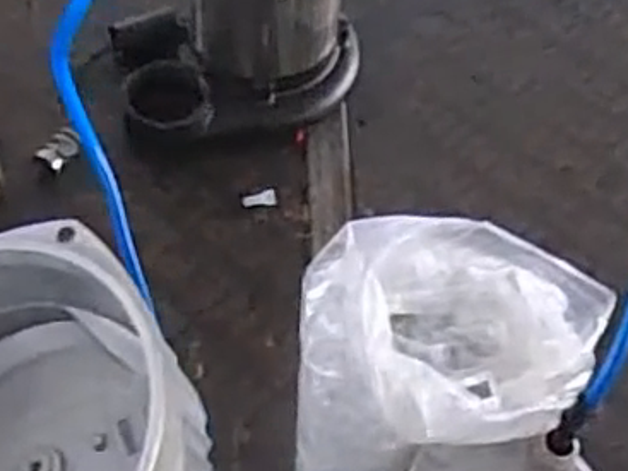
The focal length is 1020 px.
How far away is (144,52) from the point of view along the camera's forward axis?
88.8cm

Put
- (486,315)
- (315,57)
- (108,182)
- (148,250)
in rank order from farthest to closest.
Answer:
1. (315,57)
2. (148,250)
3. (486,315)
4. (108,182)

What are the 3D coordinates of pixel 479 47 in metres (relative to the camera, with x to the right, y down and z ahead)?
(0.149, -0.169, 0.911)

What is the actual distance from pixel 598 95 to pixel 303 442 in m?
0.451

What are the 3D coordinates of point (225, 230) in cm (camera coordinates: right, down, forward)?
(-6.7, -0.4, 76.9)

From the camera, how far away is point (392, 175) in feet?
2.692

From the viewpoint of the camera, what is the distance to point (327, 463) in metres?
0.628

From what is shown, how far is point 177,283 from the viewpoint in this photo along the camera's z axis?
738 mm

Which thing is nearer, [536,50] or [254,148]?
[254,148]

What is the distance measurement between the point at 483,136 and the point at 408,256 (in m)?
0.282

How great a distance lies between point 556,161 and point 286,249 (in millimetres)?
254

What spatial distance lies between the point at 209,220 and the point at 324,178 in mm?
101

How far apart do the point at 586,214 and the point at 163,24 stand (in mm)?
394

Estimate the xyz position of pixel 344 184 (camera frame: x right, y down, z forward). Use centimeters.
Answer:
(2.5, -4.1, 81.0)

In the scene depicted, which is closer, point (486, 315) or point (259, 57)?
point (486, 315)

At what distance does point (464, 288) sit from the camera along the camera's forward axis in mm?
657

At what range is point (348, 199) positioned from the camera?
0.801 metres

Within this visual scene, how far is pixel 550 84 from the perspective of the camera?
2.973ft

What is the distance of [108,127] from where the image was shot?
0.806 metres

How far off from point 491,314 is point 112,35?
42.9 cm

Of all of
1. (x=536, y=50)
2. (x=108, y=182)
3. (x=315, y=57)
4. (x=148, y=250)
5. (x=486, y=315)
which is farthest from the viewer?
(x=536, y=50)

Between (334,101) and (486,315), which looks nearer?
(486,315)

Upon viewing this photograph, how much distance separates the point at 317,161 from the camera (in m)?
0.821
